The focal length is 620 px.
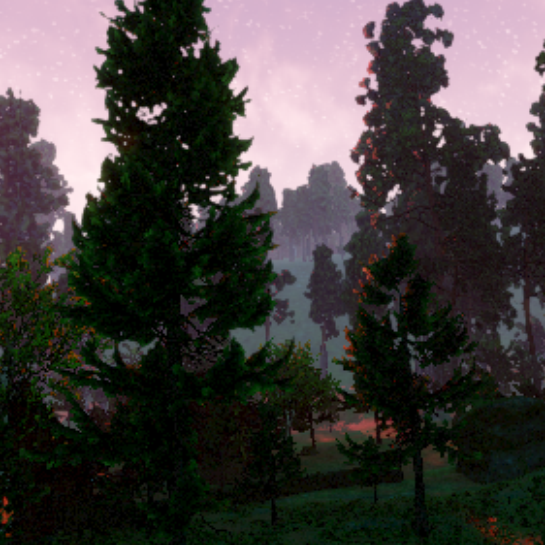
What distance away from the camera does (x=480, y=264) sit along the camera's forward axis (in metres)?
67.7

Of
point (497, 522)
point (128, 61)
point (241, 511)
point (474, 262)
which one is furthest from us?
point (474, 262)

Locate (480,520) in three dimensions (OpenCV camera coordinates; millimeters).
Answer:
(10142, 12058, 29250)

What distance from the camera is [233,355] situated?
1850 centimetres

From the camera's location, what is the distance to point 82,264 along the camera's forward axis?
19.1 metres

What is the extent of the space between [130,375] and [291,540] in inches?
514

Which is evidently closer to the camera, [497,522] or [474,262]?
[497,522]

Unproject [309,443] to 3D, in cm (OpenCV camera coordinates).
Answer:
(427, 1883, 6792)

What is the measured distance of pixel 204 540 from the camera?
98.4 ft

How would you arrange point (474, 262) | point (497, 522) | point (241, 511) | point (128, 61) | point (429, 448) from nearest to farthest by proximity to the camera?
point (128, 61) < point (497, 522) < point (241, 511) < point (429, 448) < point (474, 262)

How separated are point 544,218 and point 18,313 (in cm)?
5537

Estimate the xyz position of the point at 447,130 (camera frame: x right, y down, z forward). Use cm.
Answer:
(2131, -1708, 7395)

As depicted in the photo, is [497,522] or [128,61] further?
[497,522]

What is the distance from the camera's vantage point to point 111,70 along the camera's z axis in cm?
2146

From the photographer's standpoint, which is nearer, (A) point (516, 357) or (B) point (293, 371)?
(B) point (293, 371)

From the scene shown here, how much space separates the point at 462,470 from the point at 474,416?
170 inches

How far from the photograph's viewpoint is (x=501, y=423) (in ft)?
123

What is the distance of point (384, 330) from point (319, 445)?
39.5m

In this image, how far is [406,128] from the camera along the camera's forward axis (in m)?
70.8

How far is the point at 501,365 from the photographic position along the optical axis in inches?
2791

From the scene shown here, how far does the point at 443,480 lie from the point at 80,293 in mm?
29709

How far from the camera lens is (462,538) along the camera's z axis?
1085 inches

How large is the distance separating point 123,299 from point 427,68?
69328 mm
